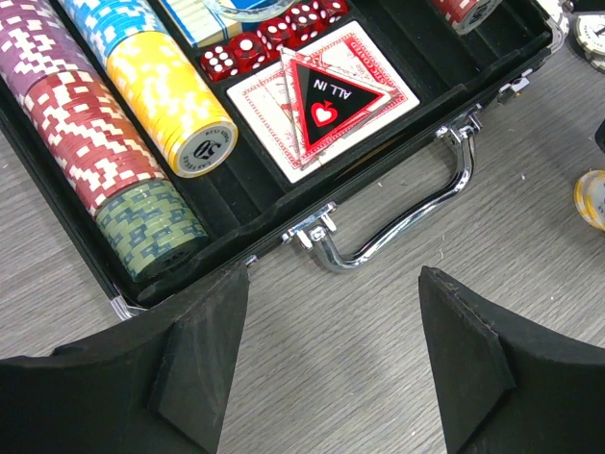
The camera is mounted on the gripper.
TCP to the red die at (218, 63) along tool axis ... 133 mm
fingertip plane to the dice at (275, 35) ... 154 mm
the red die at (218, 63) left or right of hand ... left
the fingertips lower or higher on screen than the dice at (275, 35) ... lower
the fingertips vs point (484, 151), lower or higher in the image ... lower
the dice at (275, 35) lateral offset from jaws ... left 33 mm
